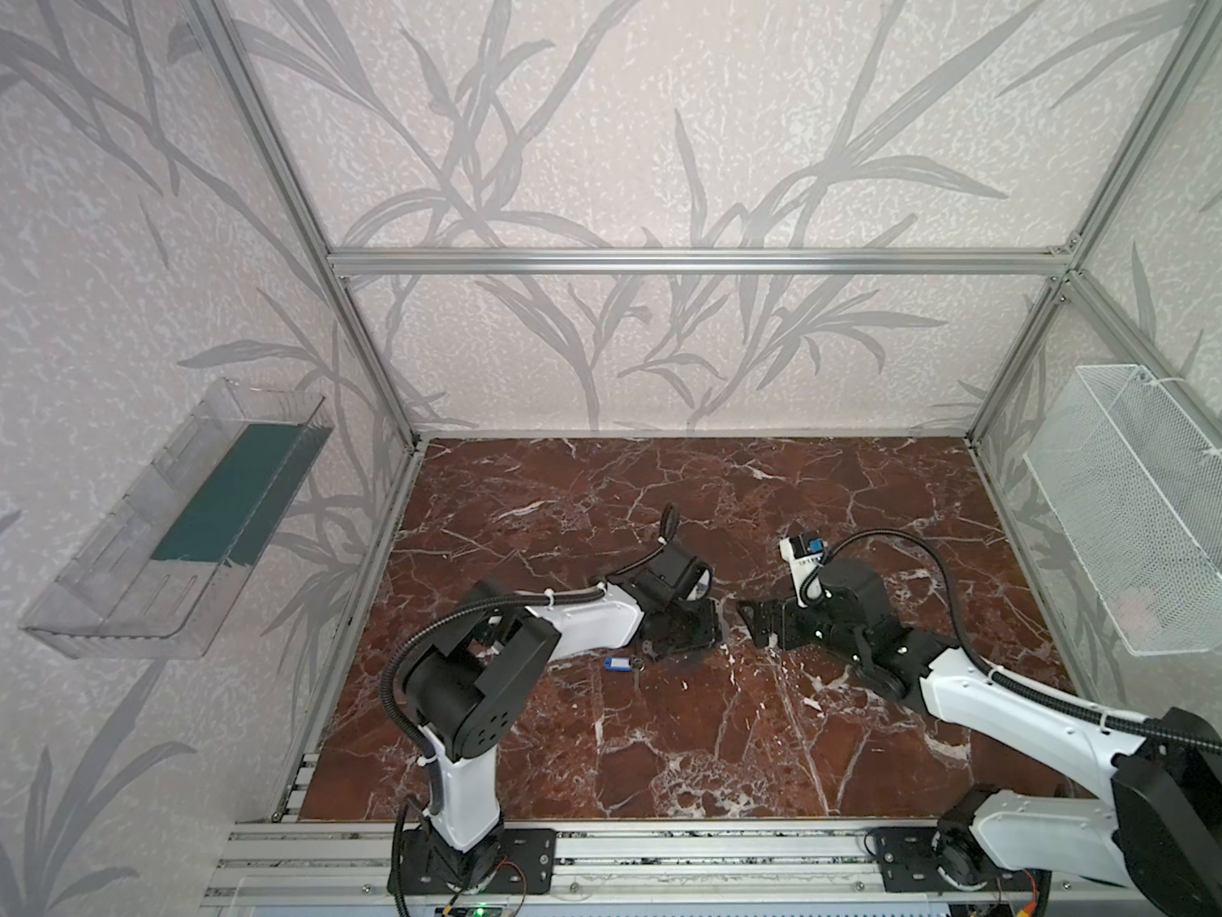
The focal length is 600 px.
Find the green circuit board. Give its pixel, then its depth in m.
(472, 914), 0.717 m
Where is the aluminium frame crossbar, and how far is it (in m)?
(1026, 263), 0.973 m
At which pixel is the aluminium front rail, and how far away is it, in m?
(257, 862), 0.764 m
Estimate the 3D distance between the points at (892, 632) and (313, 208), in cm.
100.5
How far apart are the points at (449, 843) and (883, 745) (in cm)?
57.9
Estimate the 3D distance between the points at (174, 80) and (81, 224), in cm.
24.5
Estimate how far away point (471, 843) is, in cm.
62.9
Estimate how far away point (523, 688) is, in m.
0.513
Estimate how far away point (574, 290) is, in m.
1.034
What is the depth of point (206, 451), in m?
0.739
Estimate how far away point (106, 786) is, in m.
0.609
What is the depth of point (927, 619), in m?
0.978
